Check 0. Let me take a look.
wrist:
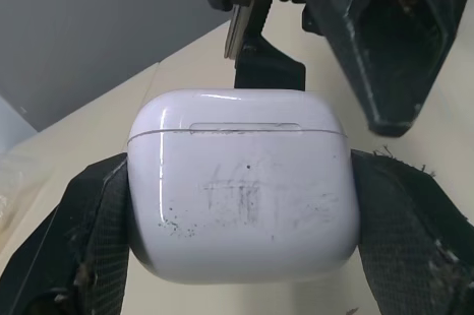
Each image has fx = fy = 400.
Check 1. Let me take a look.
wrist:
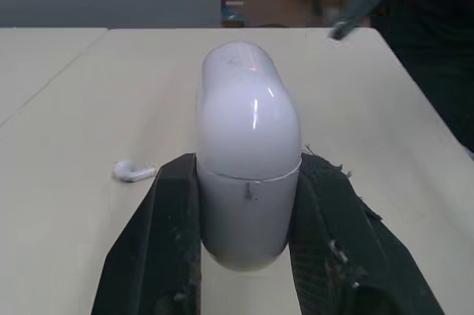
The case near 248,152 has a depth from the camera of 70 mm.
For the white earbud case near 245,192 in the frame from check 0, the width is 49 mm.
